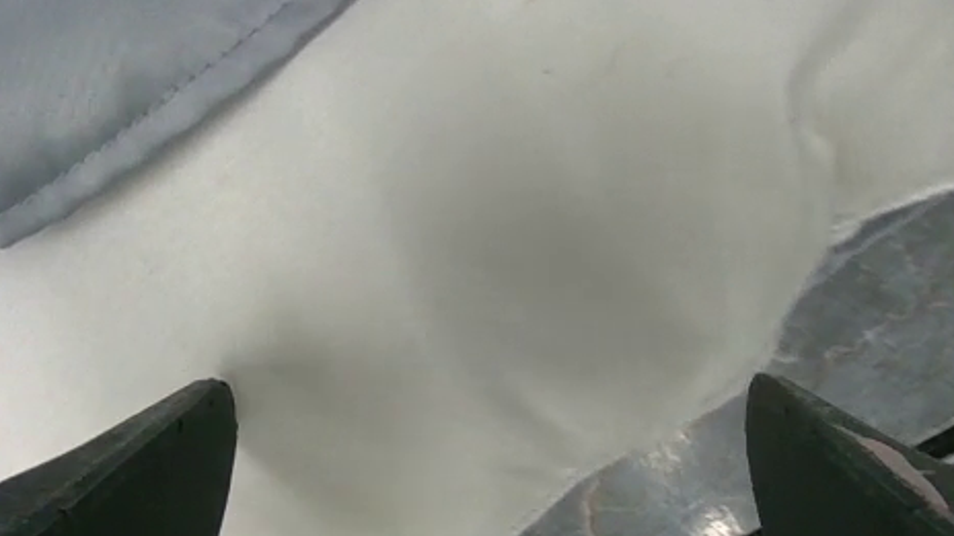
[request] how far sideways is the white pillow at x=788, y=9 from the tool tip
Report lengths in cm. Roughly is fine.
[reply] 4 cm to the right
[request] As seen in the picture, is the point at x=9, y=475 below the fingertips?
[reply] yes
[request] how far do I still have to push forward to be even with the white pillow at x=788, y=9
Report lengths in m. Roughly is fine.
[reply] 0.03 m
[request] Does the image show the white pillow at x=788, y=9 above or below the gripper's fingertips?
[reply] above
